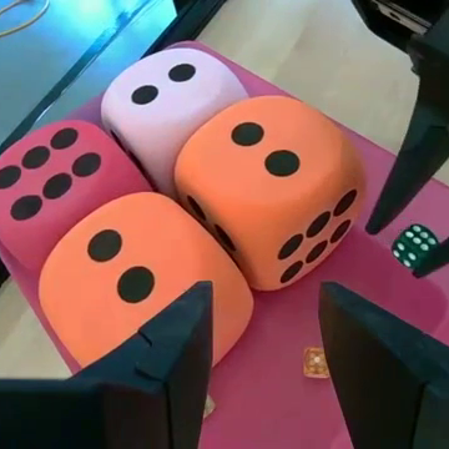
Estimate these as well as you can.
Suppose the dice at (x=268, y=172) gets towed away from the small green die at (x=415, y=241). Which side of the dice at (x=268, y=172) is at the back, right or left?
Right
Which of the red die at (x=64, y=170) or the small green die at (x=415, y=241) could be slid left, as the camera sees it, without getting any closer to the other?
The red die
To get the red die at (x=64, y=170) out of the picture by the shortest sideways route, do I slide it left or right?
Left
